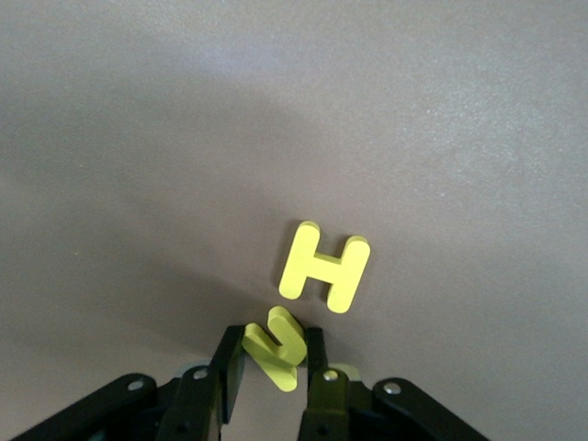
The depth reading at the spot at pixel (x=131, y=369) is 6.5 inches.
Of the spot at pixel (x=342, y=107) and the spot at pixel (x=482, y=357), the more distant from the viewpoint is the spot at pixel (x=482, y=357).
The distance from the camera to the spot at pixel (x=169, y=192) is 5.6 inches.
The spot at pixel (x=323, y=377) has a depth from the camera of 4.6 inches.
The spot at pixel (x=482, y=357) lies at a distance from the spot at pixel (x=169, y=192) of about 6.0 inches.
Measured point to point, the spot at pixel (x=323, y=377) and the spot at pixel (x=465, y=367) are 3.1 inches apart.
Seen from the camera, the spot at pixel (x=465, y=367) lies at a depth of 6.2 inches.
